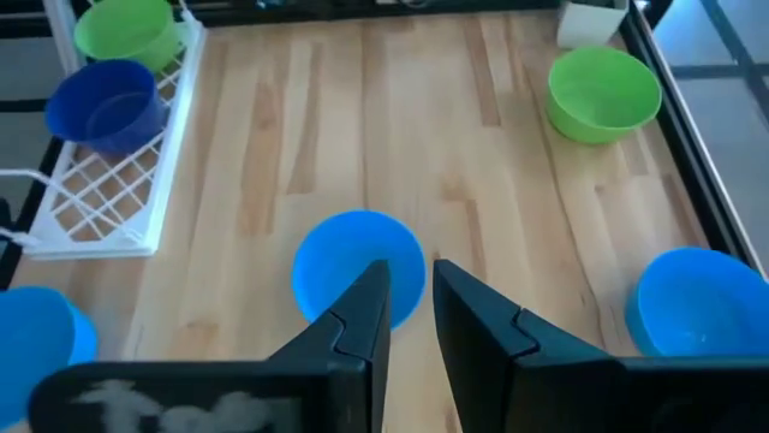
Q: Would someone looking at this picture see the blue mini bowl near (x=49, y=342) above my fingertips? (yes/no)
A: no
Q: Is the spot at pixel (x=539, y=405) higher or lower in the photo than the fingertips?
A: lower
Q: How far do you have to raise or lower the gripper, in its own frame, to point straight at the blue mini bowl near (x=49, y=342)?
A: 18.8 cm down
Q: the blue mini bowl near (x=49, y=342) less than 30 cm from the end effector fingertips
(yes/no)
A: no
